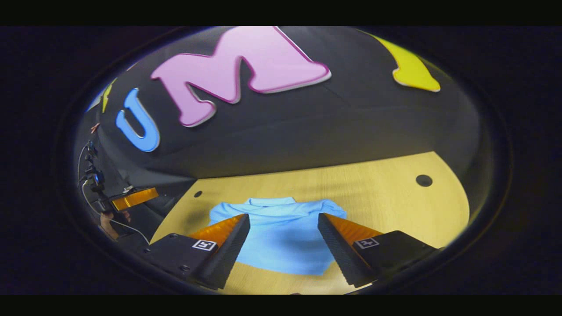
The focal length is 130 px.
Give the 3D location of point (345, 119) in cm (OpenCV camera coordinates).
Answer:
(15.2, -13.3, 26.7)

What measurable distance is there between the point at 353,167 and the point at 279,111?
0.304m

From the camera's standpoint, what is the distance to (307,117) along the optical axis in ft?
0.909

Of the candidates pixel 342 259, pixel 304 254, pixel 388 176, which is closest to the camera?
pixel 342 259

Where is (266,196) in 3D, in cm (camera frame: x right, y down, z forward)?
(-4.8, 10.0, 41.4)

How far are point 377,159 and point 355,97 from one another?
0.899ft

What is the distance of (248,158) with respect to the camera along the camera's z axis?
0.418 m

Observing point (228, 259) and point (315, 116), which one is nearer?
point (228, 259)

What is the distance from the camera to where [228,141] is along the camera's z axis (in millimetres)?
349

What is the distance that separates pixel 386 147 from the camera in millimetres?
319

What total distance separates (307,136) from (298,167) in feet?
0.504

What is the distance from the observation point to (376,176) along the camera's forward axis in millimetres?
324

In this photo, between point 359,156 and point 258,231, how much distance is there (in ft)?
1.286

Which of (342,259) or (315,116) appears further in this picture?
(315,116)

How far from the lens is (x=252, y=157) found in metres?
0.415

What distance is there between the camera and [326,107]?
9.77 inches

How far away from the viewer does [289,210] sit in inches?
12.80

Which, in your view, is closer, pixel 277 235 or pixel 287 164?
pixel 277 235

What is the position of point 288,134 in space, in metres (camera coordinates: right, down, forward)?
(0.017, -0.097, 0.326)

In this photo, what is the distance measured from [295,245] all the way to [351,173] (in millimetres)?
290

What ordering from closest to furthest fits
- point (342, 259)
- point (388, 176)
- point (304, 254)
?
point (342, 259) → point (304, 254) → point (388, 176)

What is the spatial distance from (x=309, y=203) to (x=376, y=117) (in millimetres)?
314

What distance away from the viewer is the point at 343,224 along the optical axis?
0.109 meters
